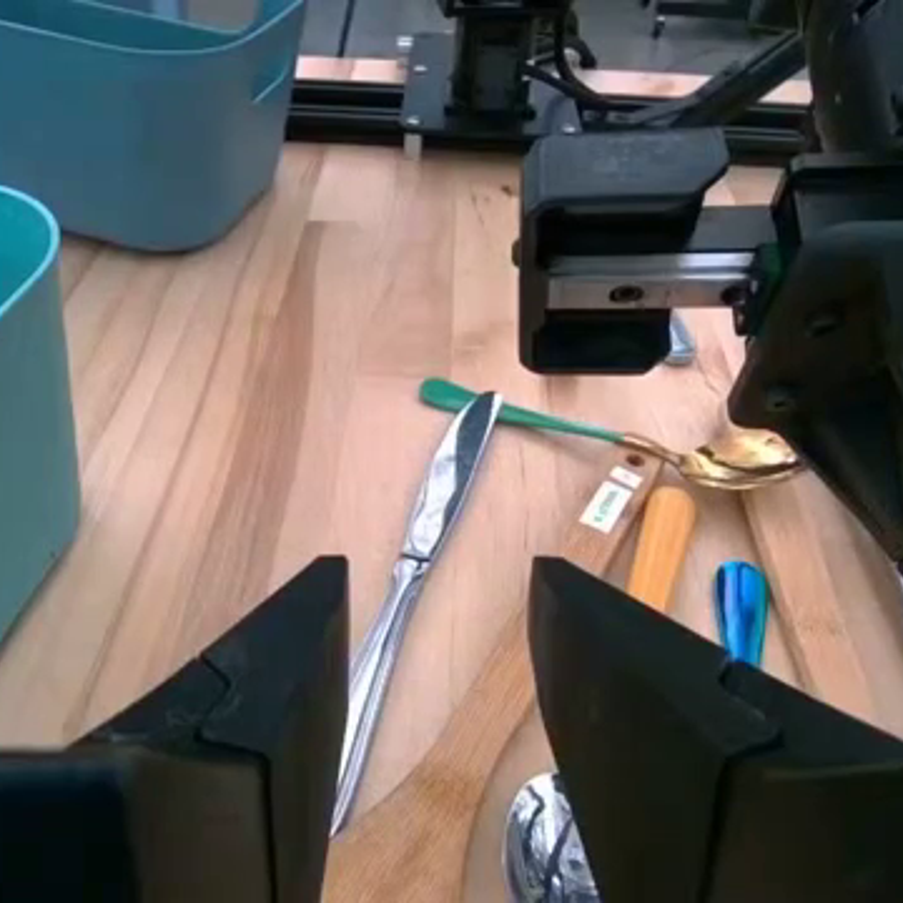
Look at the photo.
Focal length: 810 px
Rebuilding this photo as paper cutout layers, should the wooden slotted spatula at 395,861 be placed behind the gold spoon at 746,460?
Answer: no
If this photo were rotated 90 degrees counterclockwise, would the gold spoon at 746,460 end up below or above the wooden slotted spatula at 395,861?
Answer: above
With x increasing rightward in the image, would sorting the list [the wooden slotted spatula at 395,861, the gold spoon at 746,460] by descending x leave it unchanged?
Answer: no
